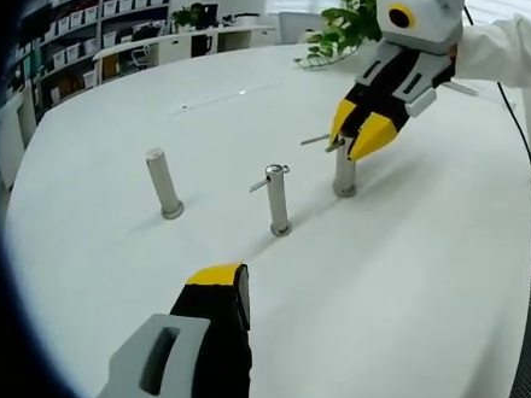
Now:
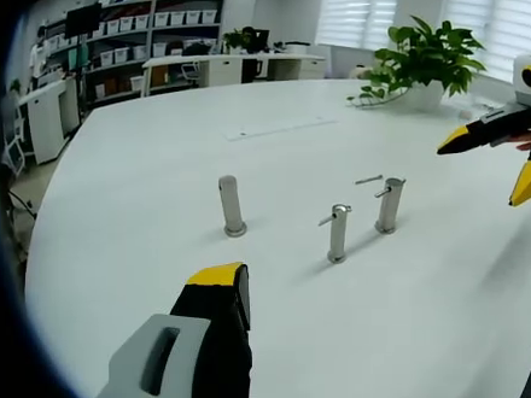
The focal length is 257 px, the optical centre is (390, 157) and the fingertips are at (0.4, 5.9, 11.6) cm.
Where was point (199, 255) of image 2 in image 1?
[140, 244]
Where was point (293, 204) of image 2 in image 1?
[233, 174]
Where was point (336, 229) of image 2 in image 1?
[274, 196]
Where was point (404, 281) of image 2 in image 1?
[363, 250]
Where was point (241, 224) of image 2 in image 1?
[178, 204]
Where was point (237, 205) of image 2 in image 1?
[170, 182]
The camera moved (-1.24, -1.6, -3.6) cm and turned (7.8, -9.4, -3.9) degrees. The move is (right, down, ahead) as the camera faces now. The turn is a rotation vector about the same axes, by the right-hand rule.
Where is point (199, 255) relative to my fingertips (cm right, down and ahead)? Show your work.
Same point in image 1: (140, 244)
Lens distortion: too large to triangulate
Depth by eye ≈ 18.9 cm
Right of the camera ≈ -18.9 cm
Down from the camera ≈ 9.7 cm
Offset = (right, down, depth) − fingertips = (-18.9, 9.7, 18.9) − (0.4, 5.9, 11.6) = (-19.3, 3.8, 7.3) cm
If I closed now, would that point be between the fingertips? no
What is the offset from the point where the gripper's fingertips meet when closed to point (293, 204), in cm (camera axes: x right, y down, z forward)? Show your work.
Same point in image 1: (233, 174)
Lens distortion: too large to triangulate
Depth by eye ≈ 30.5 cm
Right of the camera ≈ -12.2 cm
Down from the camera ≈ 6.0 cm
Offset = (right, down, depth) − fingertips = (-12.2, 6.0, 30.5) − (0.4, 5.9, 11.6) = (-12.6, 0.1, 18.9) cm
If I closed now, would that point be between the fingertips? no
